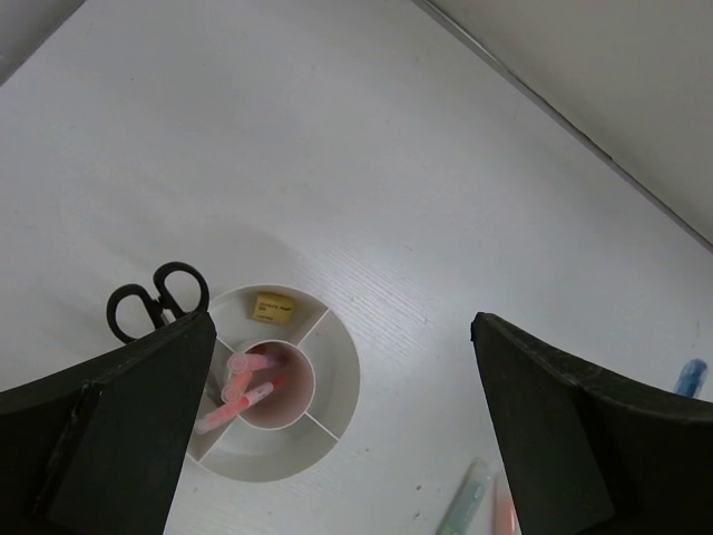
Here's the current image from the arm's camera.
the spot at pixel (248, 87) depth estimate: 17.8 inches
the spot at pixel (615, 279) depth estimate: 23.0 inches
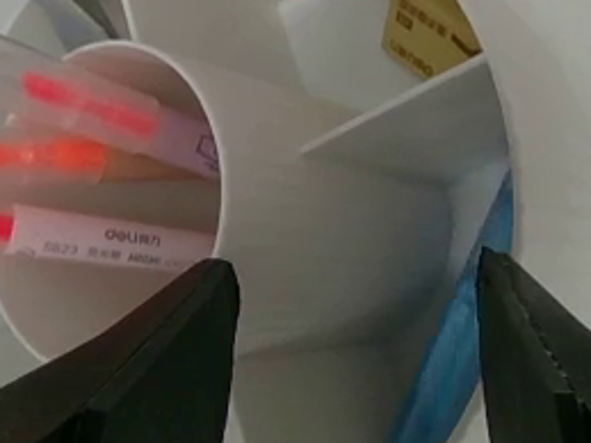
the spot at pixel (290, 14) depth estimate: 10.2 inches
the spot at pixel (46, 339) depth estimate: 7.1 inches
